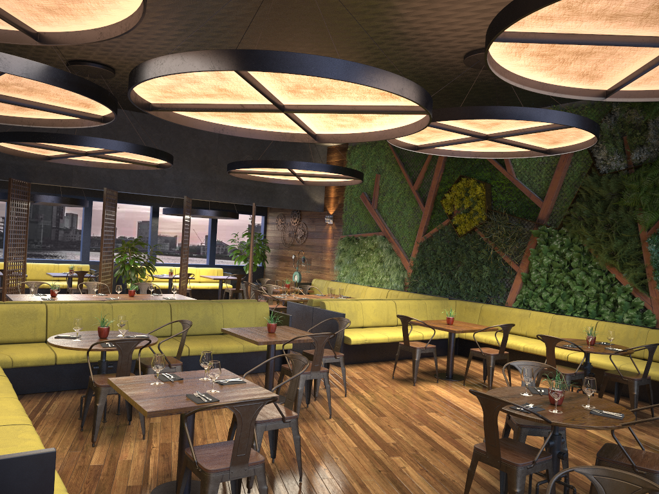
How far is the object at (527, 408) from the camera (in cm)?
396.1
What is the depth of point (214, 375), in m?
3.852
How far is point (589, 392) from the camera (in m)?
4.061
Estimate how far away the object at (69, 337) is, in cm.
555.1
